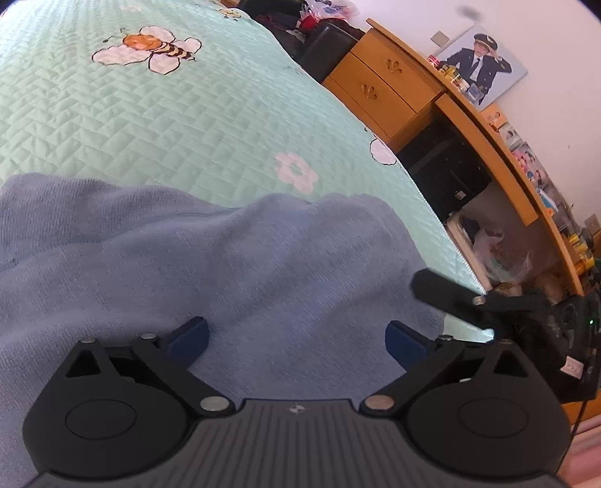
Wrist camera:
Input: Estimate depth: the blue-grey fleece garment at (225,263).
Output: 13.5 centimeters
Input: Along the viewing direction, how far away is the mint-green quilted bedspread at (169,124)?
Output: 18.5 centimeters
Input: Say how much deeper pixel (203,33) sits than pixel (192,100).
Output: 10.3 centimeters
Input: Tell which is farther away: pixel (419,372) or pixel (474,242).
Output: pixel (474,242)
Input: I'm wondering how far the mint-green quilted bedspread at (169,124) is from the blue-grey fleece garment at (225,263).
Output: 13.3 centimeters
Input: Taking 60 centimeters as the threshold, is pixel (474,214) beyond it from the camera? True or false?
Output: true
